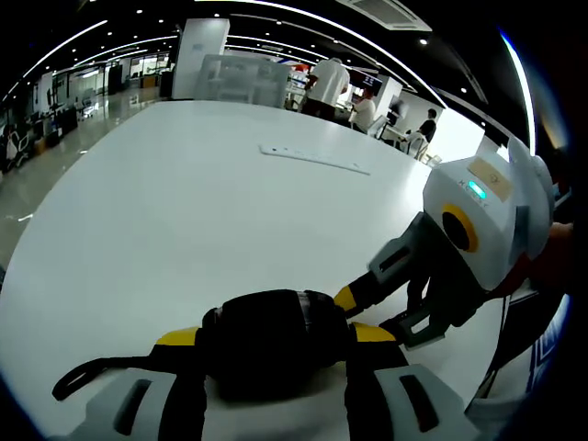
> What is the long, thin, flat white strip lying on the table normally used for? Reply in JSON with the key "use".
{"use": "measuring lengths and drawing straight lines"}
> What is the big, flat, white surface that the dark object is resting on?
A white table
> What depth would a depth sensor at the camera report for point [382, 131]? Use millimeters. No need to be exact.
About 2865 mm.
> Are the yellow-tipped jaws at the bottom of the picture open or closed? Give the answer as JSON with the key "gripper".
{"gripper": "open"}
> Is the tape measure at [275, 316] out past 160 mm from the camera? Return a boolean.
false
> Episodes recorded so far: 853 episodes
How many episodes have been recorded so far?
So far, 853 episodes have been recorded.
